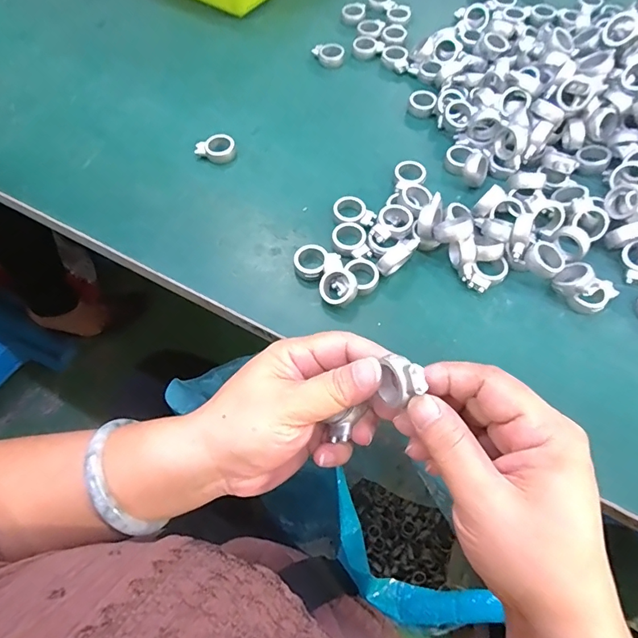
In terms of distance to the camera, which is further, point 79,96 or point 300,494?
point 300,494

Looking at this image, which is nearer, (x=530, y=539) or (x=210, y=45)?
(x=530, y=539)

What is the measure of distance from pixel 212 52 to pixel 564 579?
1.749 ft

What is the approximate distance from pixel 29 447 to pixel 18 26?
0.445 meters

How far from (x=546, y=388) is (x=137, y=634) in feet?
0.845

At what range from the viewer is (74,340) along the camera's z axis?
1.052 m

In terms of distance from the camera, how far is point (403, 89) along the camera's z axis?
419 millimetres

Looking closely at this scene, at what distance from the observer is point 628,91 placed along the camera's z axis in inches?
13.54

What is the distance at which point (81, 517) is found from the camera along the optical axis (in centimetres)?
22.8

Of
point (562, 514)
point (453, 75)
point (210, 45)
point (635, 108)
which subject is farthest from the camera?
point (210, 45)

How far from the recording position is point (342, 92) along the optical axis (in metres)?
0.423

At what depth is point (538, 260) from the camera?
0.974 ft

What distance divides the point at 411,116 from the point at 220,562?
387mm

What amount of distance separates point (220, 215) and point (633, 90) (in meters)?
0.343

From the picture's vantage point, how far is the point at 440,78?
0.401 metres

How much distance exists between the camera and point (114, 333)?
107.6cm

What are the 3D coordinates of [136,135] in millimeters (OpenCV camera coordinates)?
(-165, -166, 390)

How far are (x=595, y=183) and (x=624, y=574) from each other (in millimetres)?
830

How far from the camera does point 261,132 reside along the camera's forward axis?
393 mm

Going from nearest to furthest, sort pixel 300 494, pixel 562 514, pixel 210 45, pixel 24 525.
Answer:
pixel 562 514
pixel 24 525
pixel 210 45
pixel 300 494

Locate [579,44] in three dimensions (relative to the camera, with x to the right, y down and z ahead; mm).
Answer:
(229, -242, 378)

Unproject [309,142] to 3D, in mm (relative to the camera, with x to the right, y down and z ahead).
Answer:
(-9, -161, 391)
